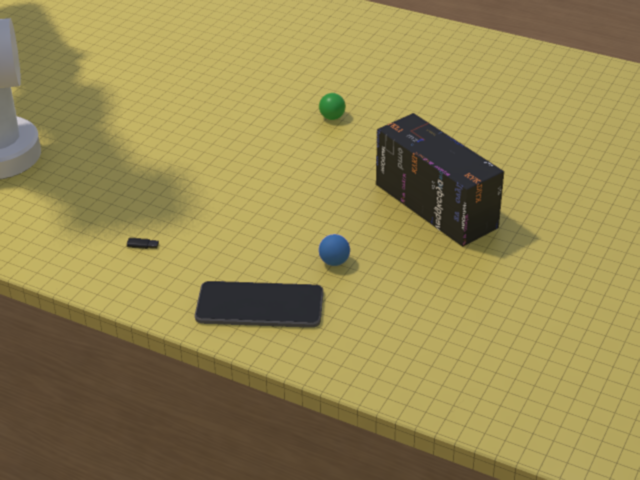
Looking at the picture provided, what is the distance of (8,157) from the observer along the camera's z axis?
5.566ft

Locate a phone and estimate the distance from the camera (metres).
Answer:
(259, 304), 1.489 metres

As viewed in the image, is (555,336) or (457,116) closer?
(555,336)

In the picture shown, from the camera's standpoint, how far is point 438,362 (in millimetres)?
1419

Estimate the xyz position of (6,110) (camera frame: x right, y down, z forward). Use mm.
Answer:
(-426, -176, 1687)

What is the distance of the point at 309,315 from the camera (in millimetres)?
1473

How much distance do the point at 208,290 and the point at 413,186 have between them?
1.014ft

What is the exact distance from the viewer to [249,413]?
2366 mm

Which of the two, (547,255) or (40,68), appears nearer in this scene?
(547,255)

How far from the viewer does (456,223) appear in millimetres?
1573

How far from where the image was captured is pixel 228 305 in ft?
4.88

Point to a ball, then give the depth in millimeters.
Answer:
(334, 250), 1531 millimeters

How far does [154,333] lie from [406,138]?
0.42 m

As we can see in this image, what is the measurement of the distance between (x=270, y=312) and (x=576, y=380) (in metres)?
0.36

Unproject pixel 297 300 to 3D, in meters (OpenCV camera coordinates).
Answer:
(-0.027, 0.073, 1.494)

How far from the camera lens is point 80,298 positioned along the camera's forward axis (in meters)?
1.51

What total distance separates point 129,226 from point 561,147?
618 mm

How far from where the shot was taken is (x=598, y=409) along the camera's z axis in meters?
1.36

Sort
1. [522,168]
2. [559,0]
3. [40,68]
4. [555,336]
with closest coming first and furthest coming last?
[555,336], [522,168], [40,68], [559,0]
